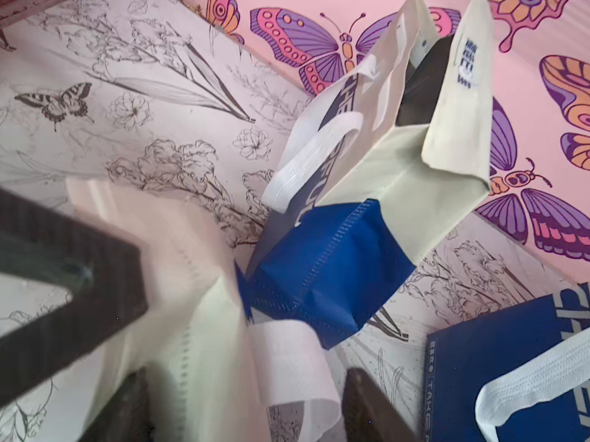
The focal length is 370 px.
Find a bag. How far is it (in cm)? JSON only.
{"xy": [383, 173], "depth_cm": 24.4}
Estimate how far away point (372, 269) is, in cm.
29.7
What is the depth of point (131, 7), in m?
0.606
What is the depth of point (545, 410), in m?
0.288
